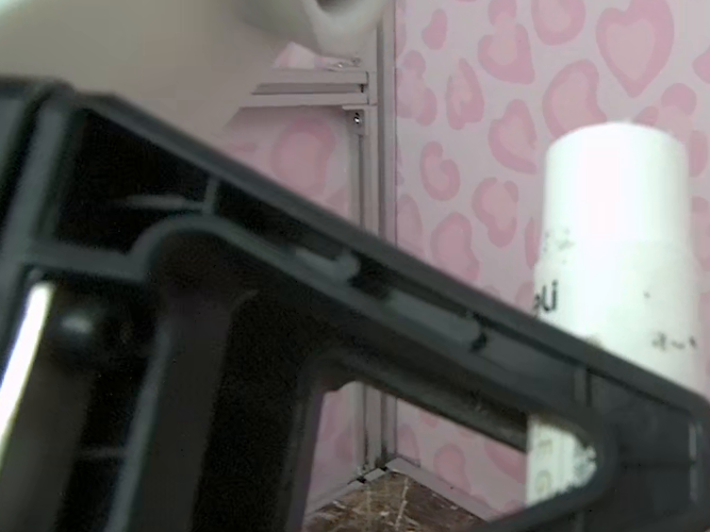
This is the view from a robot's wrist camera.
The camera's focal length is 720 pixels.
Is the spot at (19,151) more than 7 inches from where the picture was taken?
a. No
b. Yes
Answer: a
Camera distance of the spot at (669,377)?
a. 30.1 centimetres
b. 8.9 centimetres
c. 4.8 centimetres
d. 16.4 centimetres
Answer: b
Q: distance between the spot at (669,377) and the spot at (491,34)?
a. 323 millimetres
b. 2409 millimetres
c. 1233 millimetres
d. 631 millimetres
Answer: d
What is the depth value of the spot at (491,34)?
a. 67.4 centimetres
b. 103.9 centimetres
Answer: a
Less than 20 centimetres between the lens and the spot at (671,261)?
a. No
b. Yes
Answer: b
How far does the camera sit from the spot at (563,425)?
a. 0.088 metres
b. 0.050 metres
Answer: a
